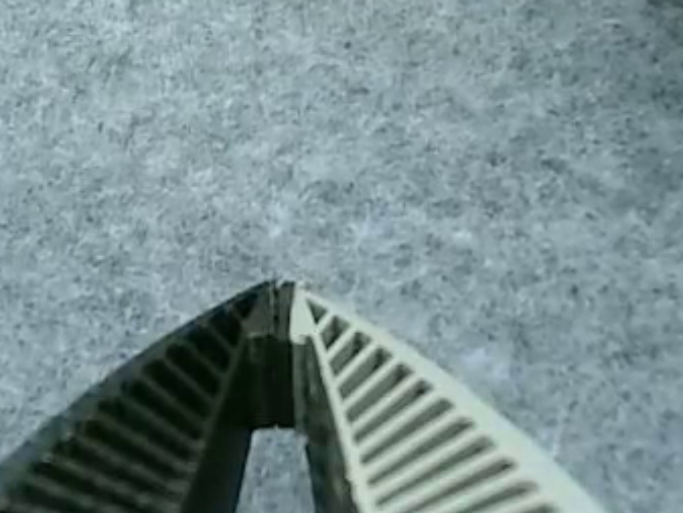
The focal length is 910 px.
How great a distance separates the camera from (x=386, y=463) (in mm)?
94

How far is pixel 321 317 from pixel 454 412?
2.7 centimetres

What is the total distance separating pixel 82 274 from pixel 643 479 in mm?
89

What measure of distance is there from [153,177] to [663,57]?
0.270 ft

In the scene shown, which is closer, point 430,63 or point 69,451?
point 69,451

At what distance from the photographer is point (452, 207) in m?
0.140

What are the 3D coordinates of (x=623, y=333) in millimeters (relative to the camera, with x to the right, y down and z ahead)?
(41, 11, 136)

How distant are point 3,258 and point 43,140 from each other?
0.066 feet

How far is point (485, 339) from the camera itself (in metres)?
0.137

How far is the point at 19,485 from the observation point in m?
0.090

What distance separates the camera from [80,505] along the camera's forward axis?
89mm

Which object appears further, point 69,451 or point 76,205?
point 76,205

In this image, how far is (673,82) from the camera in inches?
5.50

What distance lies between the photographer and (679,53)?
5.52 inches

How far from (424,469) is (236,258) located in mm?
59

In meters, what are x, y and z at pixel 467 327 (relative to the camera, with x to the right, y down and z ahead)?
(0.019, 0.010, 0.137)

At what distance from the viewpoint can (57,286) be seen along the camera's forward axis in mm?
145

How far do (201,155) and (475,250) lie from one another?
0.150 feet

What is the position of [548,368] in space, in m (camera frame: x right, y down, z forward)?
(0.030, 0.016, 0.136)

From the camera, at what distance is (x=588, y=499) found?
0.290 ft
